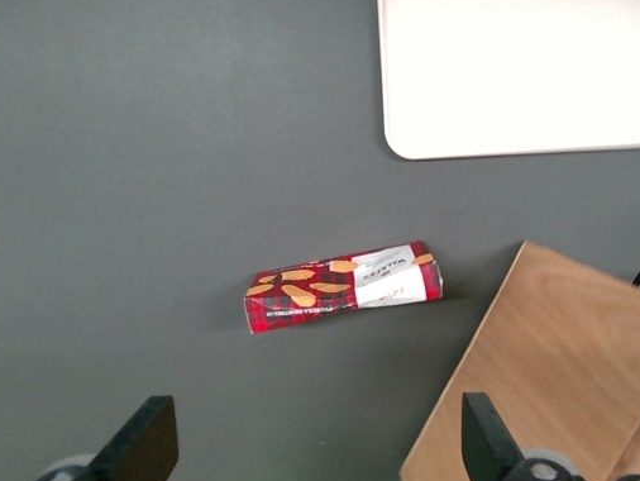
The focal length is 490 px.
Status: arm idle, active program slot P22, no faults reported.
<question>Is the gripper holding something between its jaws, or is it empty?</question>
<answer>It is empty</answer>
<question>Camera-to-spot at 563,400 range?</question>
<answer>About 389 mm</answer>
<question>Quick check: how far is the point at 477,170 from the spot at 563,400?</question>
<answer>About 295 mm</answer>
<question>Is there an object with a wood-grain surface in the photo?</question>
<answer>Yes, there is</answer>
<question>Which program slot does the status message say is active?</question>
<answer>The active program slot is P22.</answer>
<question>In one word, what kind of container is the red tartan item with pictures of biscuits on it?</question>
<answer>Box</answer>
